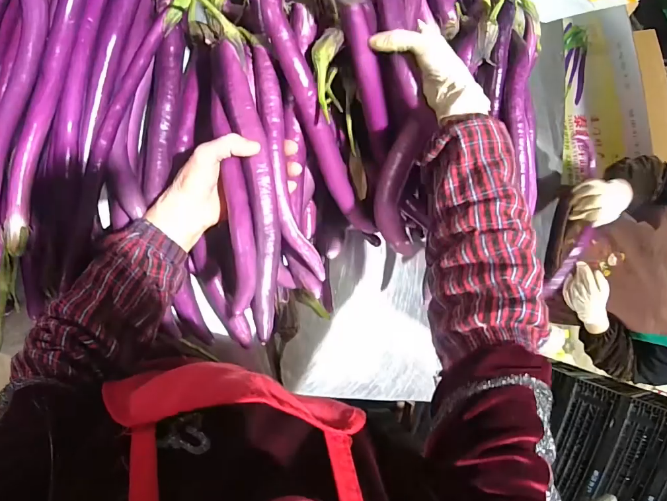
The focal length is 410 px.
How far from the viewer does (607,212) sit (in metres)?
0.638

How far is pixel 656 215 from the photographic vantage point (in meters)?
0.674

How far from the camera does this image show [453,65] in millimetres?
382

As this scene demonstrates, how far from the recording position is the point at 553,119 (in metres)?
0.905

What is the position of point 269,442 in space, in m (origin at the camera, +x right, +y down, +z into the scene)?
(-0.042, 0.130, 0.251)

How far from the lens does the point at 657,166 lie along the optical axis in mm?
718

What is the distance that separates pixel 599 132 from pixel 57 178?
1.333m

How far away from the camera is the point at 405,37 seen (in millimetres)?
378

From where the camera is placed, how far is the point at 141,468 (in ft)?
0.602

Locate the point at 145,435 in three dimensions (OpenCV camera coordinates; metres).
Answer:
(-0.113, 0.112, 0.209)

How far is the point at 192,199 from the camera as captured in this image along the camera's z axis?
1.260 ft

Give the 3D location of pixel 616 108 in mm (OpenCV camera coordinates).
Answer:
(860, -443, 949)

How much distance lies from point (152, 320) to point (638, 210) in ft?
3.046

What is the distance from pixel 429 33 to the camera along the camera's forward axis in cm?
39.9
